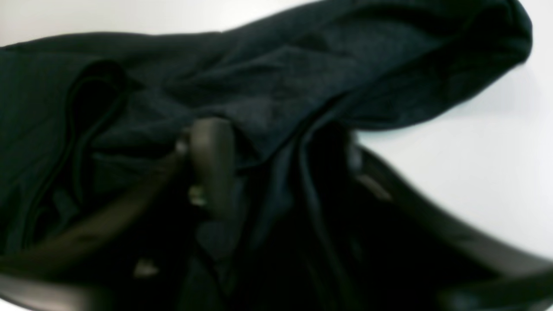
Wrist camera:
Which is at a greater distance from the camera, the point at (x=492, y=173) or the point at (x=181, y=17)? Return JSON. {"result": "point at (x=181, y=17)"}
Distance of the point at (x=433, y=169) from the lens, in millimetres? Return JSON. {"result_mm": 110}
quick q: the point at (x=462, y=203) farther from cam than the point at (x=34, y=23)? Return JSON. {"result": false}
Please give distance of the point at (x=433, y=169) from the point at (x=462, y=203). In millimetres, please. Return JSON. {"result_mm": 19}
